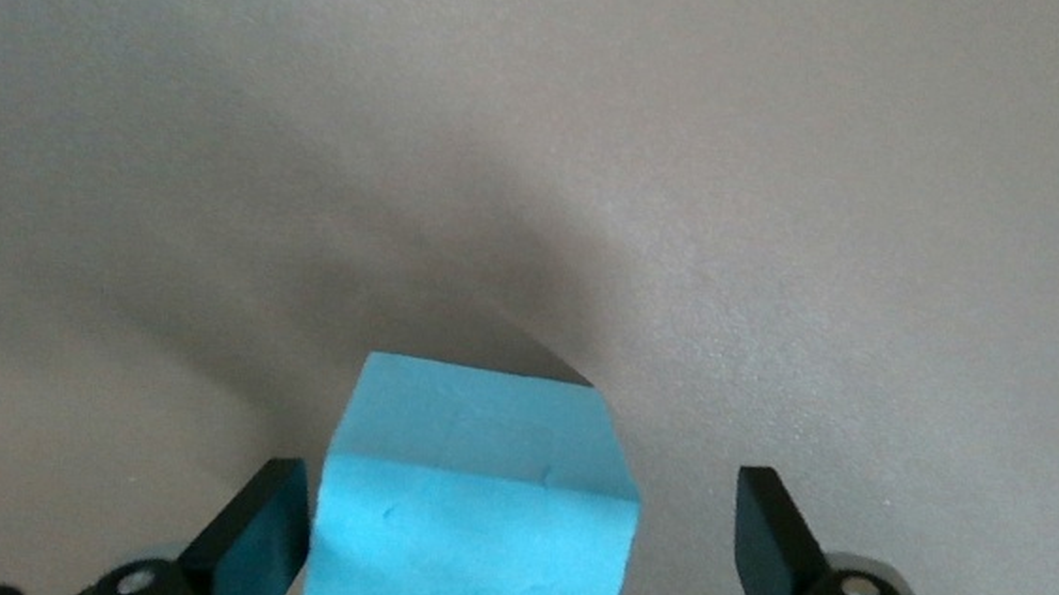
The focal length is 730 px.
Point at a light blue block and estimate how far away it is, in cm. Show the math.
Position in the image: (477, 505)
Opposite edges: (316, 507), (625, 557)
Size in the image = √((625 − 316)² + (557 − 507)²) = 313 px
Real size ≈ 6.1 cm
Distance from the camera = focal length × real size ÷ size in the image = 730 × 6.1 ÷ 313 = 14.2 cm
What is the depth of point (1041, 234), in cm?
21.2
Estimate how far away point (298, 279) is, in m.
0.19
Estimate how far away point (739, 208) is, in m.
0.20
